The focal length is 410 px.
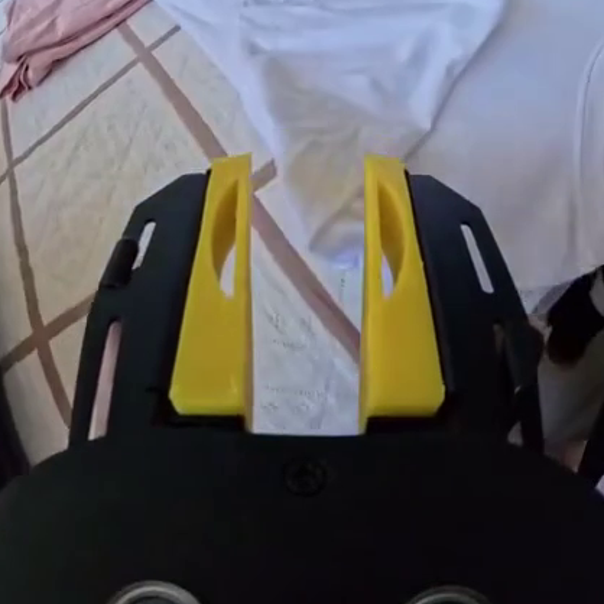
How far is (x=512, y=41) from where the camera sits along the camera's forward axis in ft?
0.615

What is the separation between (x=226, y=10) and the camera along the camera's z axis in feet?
0.843

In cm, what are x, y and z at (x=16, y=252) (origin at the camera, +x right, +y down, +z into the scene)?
(-22.6, -2.4, 27.7)

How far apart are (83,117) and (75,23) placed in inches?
4.99

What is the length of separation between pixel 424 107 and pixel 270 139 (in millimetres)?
90

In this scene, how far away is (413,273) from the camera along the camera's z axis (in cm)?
8.5

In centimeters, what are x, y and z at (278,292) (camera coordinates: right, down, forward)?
(-1.2, -0.5, 21.2)

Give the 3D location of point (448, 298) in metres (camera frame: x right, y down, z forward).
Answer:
(0.030, 0.000, 0.082)

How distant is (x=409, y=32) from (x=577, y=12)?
0.118 meters

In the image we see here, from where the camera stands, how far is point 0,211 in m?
0.298

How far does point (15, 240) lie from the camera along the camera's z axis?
0.920 ft

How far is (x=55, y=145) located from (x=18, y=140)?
2.94 inches

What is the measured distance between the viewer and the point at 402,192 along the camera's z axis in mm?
100

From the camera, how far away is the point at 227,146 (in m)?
0.231

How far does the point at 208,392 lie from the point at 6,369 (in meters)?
0.276

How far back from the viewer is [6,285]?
0.273 meters

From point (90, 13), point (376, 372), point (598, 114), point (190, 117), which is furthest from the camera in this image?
point (90, 13)

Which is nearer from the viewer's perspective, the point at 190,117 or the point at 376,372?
the point at 376,372

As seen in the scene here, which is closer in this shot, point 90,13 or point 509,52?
point 509,52

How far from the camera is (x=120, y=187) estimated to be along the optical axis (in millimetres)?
253

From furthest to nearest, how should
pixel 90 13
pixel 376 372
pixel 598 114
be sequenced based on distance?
pixel 90 13, pixel 598 114, pixel 376 372

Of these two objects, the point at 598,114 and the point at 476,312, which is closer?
the point at 476,312

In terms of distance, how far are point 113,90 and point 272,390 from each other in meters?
0.269
